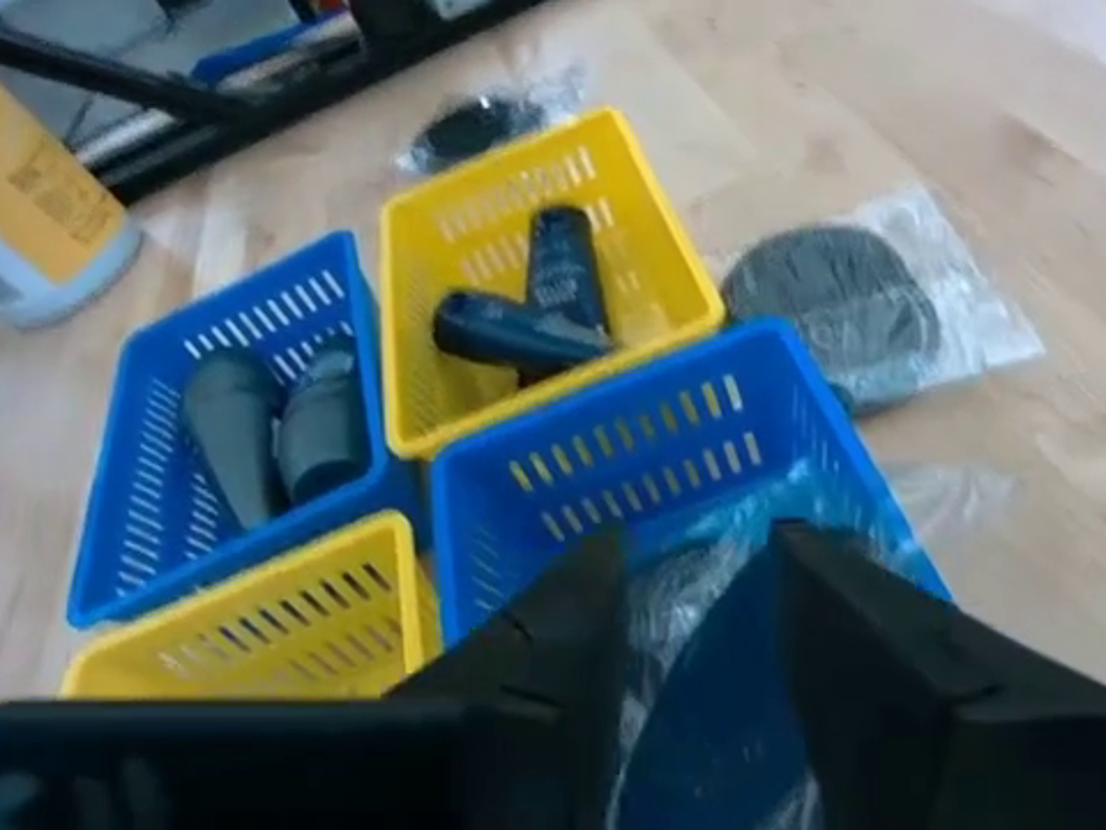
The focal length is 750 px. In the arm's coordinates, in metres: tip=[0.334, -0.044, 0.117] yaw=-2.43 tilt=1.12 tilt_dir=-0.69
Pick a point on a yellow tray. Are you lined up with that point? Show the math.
Yellow tray: at (452, 227)
Going straight down, the gripper lands at: (813, 780)
Offset right in the picture ~ -0.115 m
Offset up in the picture ~ 0.230 m
Picture right, in the arm's axes = (cos(yaw), sin(yaw)) = (cos(-2.43), sin(-2.43)) = (-0.757, -0.653)
Picture up, in the arm's axes = (-sin(yaw), cos(yaw)) = (0.653, -0.757)
Move = offset right * picture right + offset up * picture up = -0.115 * (-0.757, -0.653) + 0.230 * (0.653, -0.757) = (0.237, -0.099) m
Goal = tip + move = (0.334, -0.044) + (0.237, -0.099) = (0.571, -0.143) m
Length of the move = sqrt(0.237**2 + (-0.099)**2) = 0.257 m
Lined up (within 0.02 m)? 0.257 >= 0.02, so no
